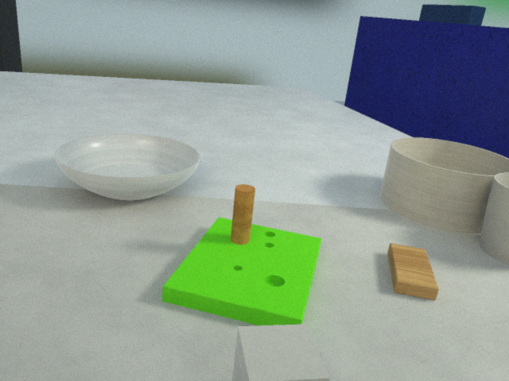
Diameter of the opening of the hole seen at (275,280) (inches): 0.5 in
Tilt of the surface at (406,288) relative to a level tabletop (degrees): 90°
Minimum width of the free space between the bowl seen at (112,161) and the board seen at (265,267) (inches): 2.0 in
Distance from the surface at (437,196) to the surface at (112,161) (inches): 12.1 in
